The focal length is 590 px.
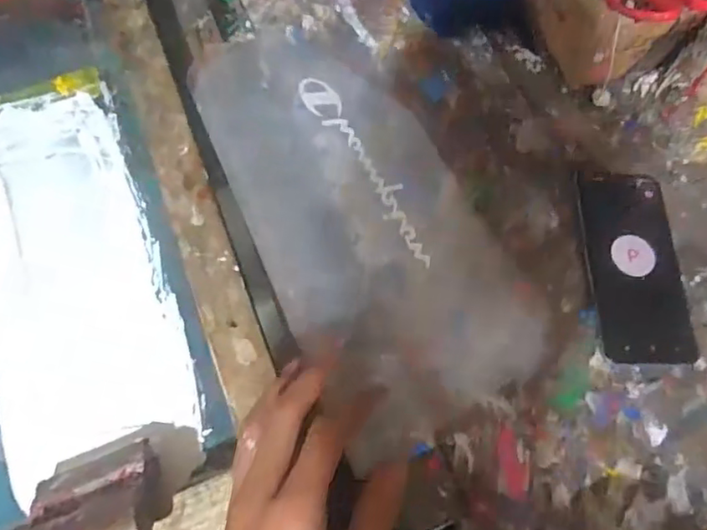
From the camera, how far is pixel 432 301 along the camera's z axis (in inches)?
18.18

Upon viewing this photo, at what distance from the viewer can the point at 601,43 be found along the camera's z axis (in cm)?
46.4

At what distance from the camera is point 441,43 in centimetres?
55.0

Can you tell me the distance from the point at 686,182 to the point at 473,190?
18.8 centimetres

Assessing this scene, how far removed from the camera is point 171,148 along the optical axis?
0.460 meters

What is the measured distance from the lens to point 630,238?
46.9cm

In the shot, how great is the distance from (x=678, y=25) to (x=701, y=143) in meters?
0.101

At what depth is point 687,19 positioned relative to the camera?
45.7 centimetres

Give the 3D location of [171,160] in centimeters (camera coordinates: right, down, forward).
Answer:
(-13.9, -8.1, 45.6)

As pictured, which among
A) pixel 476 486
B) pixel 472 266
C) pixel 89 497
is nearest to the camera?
pixel 89 497

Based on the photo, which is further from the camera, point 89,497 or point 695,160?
point 695,160

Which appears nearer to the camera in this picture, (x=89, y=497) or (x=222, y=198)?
(x=89, y=497)

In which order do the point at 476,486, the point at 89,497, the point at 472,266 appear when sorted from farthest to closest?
1. the point at 472,266
2. the point at 476,486
3. the point at 89,497

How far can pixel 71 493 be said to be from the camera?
380mm

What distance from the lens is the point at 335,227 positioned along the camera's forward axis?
47.0cm

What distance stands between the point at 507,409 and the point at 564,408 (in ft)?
0.140

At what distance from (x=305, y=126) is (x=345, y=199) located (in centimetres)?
7.6

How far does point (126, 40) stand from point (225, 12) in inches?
4.45

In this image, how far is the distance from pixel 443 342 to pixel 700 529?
21.3 cm

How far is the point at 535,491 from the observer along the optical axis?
1.347 ft

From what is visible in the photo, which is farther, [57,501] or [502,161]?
[502,161]

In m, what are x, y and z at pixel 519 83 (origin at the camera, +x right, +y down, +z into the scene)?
(0.151, -0.165, 0.530)

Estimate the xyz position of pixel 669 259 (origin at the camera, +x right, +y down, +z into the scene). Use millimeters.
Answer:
(252, -5, 466)
